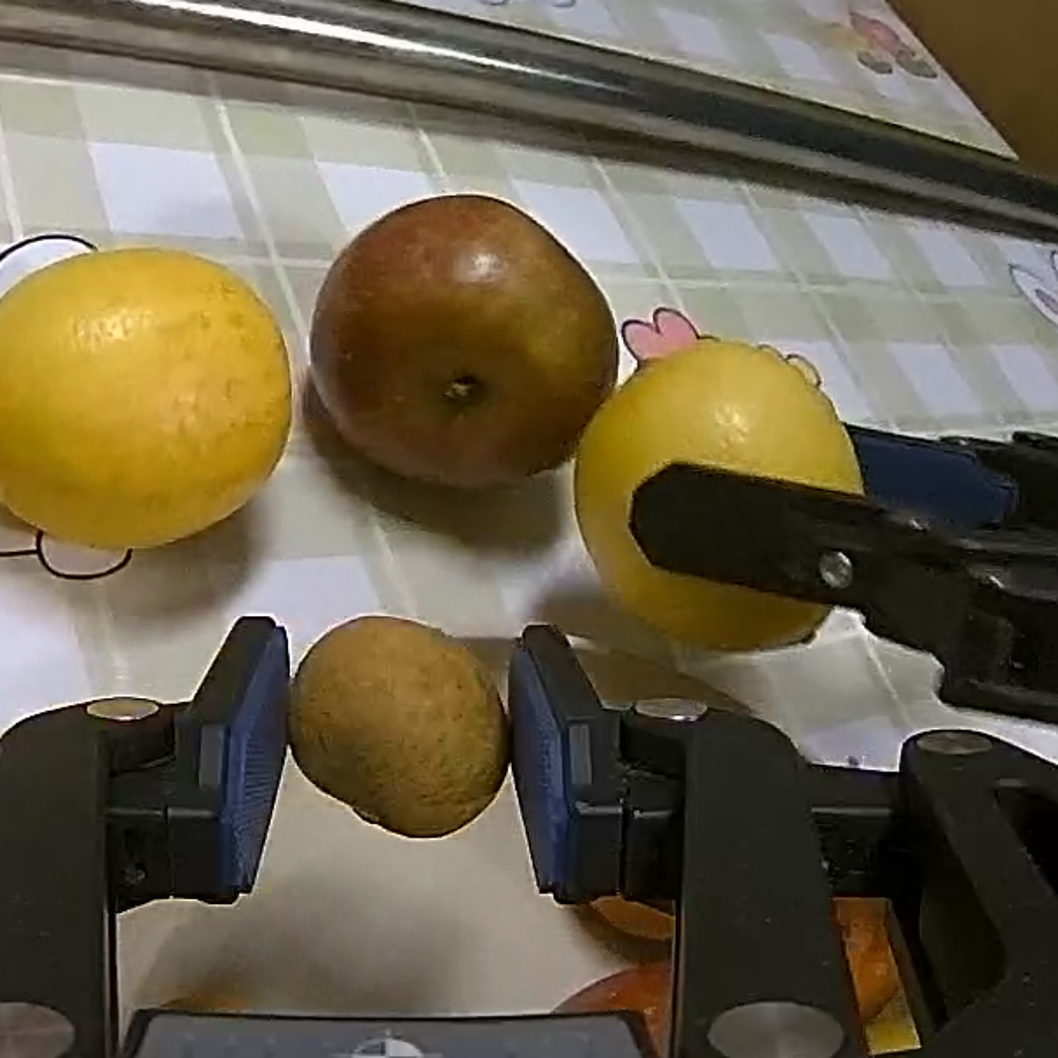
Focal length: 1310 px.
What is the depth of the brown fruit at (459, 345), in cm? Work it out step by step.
Actual span: about 6.1 cm
Edges: (387, 470), (533, 221)
Span in pixels = sqrt((533 - 387)^2 + (470 - 221)^2) = 289 px
Depth = focal length * actual span / span in pixels = 1310 * 6.1 / 289 = 27.7 cm
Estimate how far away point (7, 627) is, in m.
0.229
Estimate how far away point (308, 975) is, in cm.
20.3
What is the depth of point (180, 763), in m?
0.106
